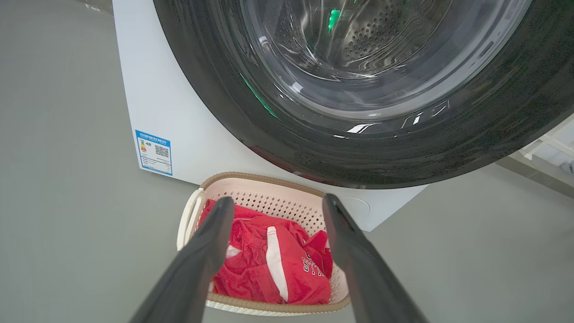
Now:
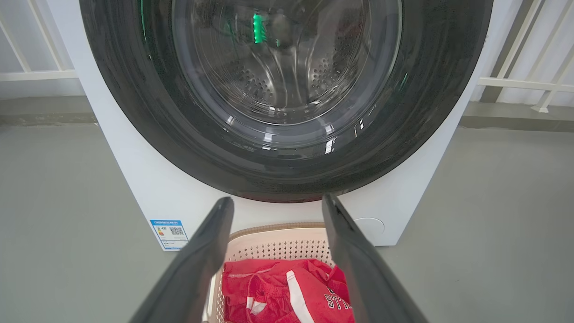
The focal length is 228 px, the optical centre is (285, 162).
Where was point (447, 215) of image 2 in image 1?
[419, 219]
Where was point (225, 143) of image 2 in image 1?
[255, 72]
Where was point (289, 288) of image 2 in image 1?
[267, 242]
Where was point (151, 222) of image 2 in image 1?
[136, 133]
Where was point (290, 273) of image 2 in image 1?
[271, 229]
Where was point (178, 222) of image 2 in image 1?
[167, 142]
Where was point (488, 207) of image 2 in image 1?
[454, 224]
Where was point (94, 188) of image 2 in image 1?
[73, 77]
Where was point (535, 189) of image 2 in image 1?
[496, 222]
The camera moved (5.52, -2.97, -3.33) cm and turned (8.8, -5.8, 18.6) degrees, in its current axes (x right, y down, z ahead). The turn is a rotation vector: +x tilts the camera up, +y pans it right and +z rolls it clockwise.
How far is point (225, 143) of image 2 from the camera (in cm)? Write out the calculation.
In image 1: (255, 72)
Lens distortion: small
Without the rotation = (255, 72) rotated by (-8.8, 5.8, -18.6) degrees = (259, 120)
Parallax in x = 259 - 225 = 34 px
Pixels from centre = 259 - 285 = -26 px
Depth = (focal length × move right - pixels from centre × move ahead) / parallax = (228 × 5.52 - (-26) × (-3.33)) / 34 = (1258.56 - 86.58) / 34 = 1171.98 / 34 = 34.5 cm
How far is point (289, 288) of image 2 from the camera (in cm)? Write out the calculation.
In image 1: (267, 242)
Lens distortion: small
Without the rotation = (267, 242) rotated by (-8.8, 5.8, -18.6) degrees = (324, 282)
Parallax in x = 324 - 289 = 35 px
Pixels from centre = 324 - 285 = 39 px
Depth = (focal length × move right - pixels from centre × move ahead) / parallax = (228 × 5.52 - 39 × (-3.33)) / 35 = (1258.56 - (-129.87)) / 35 = 1388.43 / 35 = 39.7 cm
